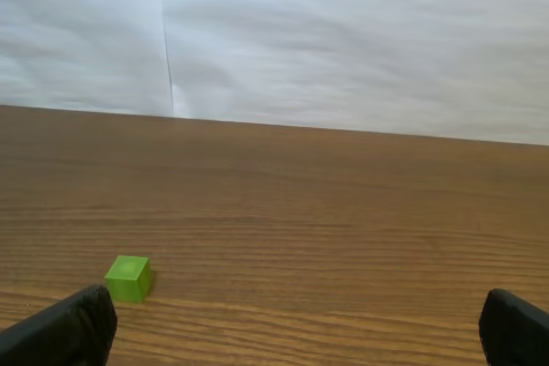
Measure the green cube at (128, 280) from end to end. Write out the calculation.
True span ≈ 3.8 cm
Endpoints: (128, 256), (128, 302)
Span in the image = 302 - 256 = 46 px
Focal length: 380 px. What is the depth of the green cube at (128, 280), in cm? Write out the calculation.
Depth = focal length · true span / span in the image = 380 · 3.8 / 46 = 31.4 cm
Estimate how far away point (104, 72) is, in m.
0.61
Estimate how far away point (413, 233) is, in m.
0.41
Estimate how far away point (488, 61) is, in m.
0.56
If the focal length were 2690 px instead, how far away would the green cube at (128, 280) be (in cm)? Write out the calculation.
Depth = focal length · true span / span in the image = 2690 · 3.8 / 46 = 222.2 cm
